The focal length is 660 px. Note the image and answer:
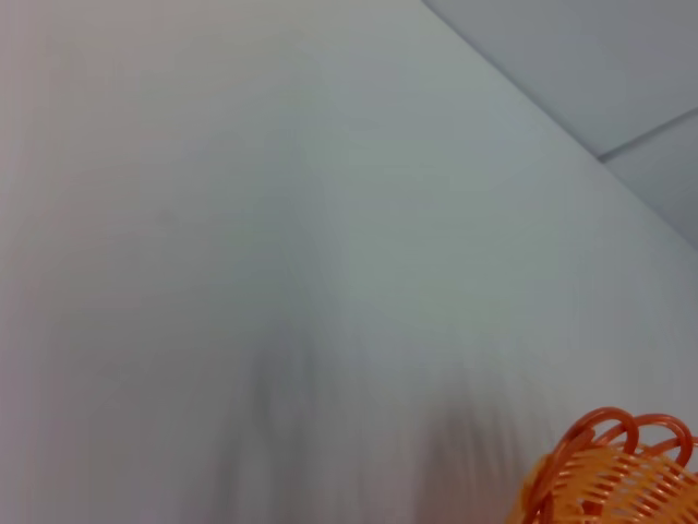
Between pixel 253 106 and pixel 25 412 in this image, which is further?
pixel 253 106

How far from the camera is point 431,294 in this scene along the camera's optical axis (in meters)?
0.265

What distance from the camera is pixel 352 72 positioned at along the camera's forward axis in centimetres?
29.1

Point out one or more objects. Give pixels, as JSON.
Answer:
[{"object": "basket", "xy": [610, 468]}]

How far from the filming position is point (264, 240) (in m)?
0.206

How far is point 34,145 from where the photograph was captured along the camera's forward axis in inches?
6.31

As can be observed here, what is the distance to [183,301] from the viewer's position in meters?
0.173

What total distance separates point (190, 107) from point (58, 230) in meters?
0.068

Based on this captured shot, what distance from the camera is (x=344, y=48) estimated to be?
0.294 m

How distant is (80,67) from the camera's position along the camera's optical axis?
7.11 inches

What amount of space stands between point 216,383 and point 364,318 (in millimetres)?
70

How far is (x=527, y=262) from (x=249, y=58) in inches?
7.26

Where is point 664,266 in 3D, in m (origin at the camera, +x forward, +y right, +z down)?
(0.553, 0.266, 0.002)

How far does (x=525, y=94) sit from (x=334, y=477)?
347 mm

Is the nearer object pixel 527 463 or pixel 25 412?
pixel 25 412

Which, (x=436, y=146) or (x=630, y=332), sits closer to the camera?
(x=436, y=146)

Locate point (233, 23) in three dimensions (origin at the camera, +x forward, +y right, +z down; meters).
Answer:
(0.241, -0.039, -0.087)

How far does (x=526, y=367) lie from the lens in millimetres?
300
